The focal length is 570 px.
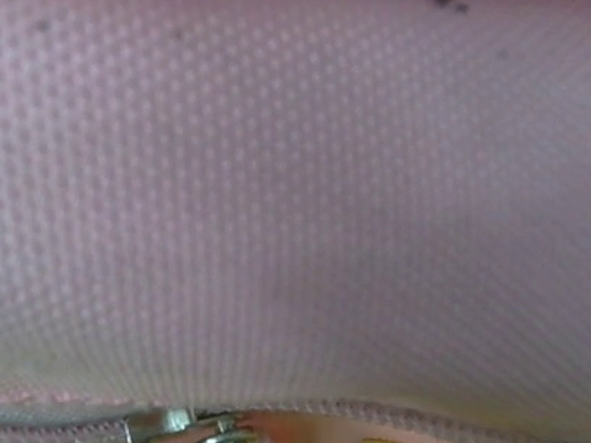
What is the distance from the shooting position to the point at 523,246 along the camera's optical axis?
0.06 m

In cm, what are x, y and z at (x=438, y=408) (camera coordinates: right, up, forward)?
(1.9, -2.5, 7.6)

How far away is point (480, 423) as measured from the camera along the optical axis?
3.11 inches

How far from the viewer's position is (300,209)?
0.186 feet

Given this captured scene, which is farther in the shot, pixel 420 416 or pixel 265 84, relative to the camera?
pixel 420 416

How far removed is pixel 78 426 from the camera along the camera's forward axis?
73mm

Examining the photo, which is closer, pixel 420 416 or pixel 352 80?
pixel 352 80

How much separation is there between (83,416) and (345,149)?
1.95 inches

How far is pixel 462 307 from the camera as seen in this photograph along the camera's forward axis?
0.06 metres

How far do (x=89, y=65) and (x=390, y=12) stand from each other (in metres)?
0.03

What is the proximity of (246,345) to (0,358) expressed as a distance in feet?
0.09

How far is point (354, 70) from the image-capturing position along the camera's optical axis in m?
0.06

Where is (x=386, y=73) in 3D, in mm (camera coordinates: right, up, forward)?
(8, 14, 56)

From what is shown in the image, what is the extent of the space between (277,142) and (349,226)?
0.01 metres

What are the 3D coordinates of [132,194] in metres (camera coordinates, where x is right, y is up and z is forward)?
(-0.015, 0.003, 0.052)

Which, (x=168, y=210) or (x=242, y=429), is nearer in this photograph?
(x=168, y=210)

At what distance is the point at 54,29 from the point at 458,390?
61mm

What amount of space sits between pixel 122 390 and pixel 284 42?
4.5 cm

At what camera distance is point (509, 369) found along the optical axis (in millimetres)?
70

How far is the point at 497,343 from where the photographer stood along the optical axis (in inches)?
2.65

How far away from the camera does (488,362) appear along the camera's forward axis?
0.07 meters
